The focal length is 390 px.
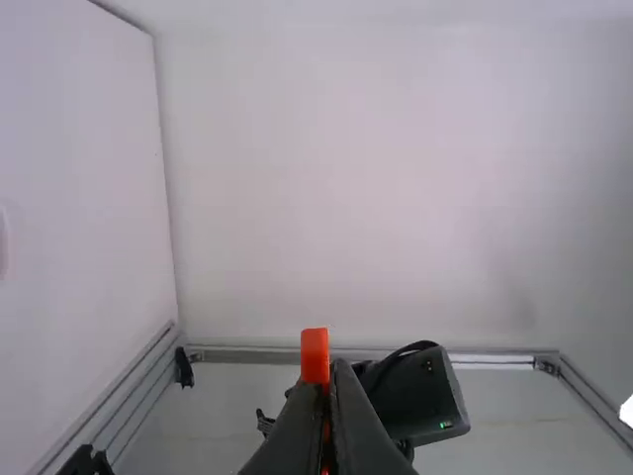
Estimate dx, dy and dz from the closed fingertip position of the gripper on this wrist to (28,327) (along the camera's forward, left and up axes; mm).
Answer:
(428, 407, -83)

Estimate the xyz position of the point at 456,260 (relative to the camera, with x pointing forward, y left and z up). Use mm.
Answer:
(978, -333, -49)

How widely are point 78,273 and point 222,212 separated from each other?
0.391m

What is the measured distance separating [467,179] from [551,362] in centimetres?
54.6

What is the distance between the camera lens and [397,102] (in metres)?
0.893

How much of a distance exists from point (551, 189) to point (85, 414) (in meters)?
1.080

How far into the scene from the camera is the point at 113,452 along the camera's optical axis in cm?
68.3

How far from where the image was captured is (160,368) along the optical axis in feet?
2.842

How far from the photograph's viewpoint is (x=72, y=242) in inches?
24.06

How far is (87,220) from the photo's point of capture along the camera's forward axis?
2.127 ft

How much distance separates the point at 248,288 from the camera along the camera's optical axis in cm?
101.1

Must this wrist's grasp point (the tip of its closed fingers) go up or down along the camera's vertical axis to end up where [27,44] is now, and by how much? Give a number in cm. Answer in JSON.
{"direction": "up", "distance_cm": 30.2}

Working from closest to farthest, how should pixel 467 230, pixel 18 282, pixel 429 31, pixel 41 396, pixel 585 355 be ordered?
pixel 18 282
pixel 41 396
pixel 429 31
pixel 467 230
pixel 585 355

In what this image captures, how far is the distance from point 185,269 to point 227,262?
115 millimetres

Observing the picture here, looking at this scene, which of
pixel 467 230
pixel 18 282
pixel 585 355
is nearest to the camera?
pixel 18 282

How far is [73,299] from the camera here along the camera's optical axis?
24.23 inches

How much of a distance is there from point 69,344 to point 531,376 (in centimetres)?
105.2

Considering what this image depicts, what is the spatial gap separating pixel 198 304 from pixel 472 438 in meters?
0.729

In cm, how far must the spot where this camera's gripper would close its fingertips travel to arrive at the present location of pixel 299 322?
95.5

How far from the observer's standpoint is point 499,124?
898 millimetres

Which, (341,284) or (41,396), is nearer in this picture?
(41,396)

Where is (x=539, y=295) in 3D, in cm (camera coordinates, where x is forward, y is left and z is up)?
(99.6, -55.7, -14.1)

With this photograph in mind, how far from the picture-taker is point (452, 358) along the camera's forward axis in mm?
1001

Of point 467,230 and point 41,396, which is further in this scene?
point 467,230

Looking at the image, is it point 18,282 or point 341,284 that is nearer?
point 18,282

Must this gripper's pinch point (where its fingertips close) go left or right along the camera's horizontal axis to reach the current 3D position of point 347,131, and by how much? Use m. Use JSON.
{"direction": "right", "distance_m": 0.053}

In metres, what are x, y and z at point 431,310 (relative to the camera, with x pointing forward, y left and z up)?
(1.011, -0.279, -0.181)
